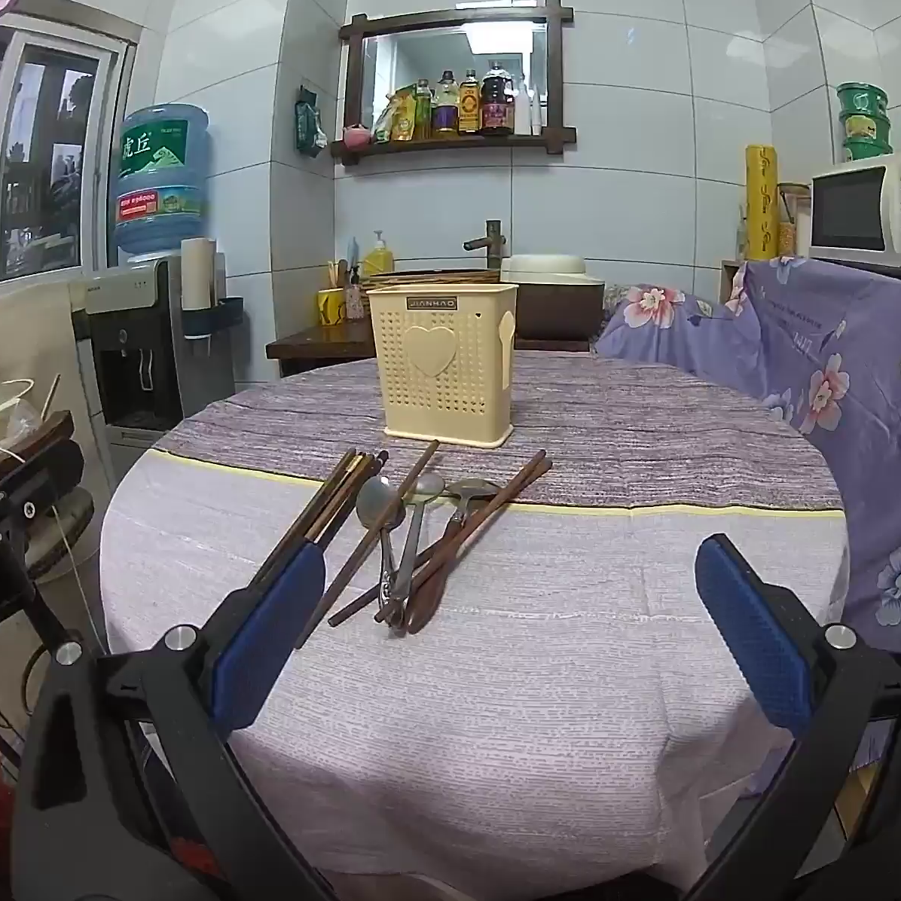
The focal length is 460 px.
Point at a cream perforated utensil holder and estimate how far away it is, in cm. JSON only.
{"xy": [443, 341], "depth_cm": 43.1}
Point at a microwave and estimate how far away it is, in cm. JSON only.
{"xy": [866, 202], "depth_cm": 69.8}
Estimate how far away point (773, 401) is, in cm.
96.6
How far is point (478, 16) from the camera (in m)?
1.090
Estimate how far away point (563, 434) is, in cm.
48.7
